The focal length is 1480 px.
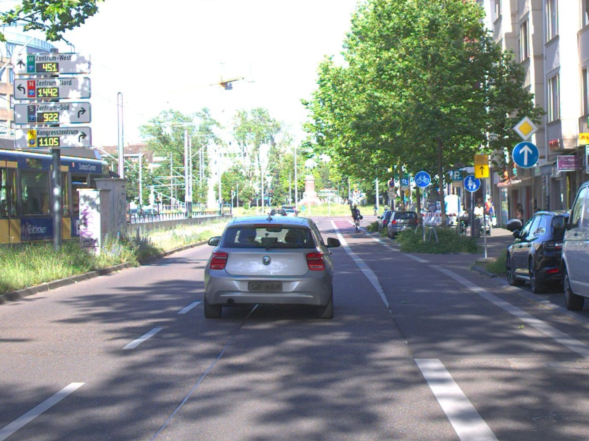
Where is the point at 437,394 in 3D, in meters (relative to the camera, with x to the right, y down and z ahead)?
(1.17, 1.41, 12.07)

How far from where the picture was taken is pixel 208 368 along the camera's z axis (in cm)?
1387

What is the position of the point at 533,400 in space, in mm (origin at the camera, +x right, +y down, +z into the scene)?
(1889, 1418, 11700)

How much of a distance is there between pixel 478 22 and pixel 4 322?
126 feet

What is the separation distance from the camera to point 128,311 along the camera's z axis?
21.0 metres

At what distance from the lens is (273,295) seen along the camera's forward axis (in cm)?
1901

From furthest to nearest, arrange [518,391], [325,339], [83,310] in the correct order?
[83,310] → [325,339] → [518,391]

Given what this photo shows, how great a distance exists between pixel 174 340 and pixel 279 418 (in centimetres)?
608

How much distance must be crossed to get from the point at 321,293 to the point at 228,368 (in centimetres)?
540

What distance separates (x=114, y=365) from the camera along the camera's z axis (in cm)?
1415

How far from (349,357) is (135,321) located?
16.4 feet

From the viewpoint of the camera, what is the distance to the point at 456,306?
2252cm

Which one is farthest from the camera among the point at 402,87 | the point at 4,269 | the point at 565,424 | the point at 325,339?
the point at 402,87

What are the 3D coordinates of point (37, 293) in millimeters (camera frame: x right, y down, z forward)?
(-4347, 1230, 25028)

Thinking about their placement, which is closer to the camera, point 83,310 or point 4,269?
point 83,310

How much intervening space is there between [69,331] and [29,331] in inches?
19.2

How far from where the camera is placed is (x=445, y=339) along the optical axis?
17036 mm

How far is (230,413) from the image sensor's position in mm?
10862

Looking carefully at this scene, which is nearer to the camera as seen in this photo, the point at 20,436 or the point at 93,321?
the point at 20,436

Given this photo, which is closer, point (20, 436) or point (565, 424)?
point (20, 436)

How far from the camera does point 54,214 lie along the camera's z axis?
40.2 m

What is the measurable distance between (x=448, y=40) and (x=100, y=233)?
2179cm

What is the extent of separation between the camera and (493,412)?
11065 mm
